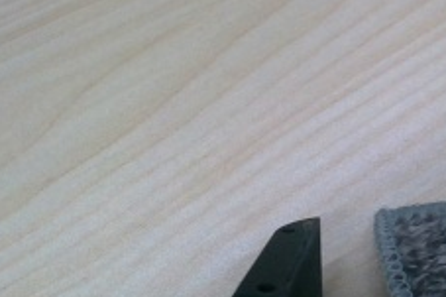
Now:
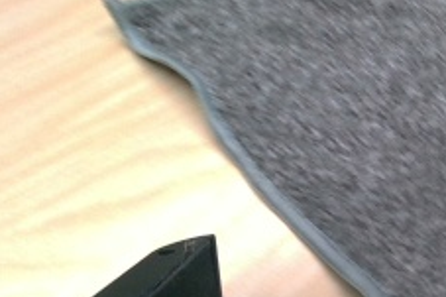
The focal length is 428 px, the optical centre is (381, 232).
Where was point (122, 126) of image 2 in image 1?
hidden
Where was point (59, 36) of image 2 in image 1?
[170, 127]
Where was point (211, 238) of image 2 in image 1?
on the gripper
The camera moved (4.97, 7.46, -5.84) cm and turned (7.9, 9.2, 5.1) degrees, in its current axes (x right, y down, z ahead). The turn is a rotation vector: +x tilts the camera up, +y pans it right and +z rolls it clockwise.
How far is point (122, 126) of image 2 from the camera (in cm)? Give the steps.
Same point in image 1: hidden, so can't triangulate
Depth by eye ≈ 15.9 cm
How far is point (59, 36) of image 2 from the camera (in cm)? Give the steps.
Same point in image 1: (170, 127)
Lens distortion: small
Without the rotation = (170, 127) rotated by (-7.9, -9.2, -5.1) degrees = (76, 204)
Shift in y = 204 - 36 = 168 px
Pixels from centre = 204 - 232 = -28 px
Depth = (focal length · move down - pixels from centre · move ahead) / shift = (428 · 7.46 - (-28) · (-5.84)) / 168 = (3192.88 - 163.52) / 168 = 3029.36 / 168 = 18.0 cm
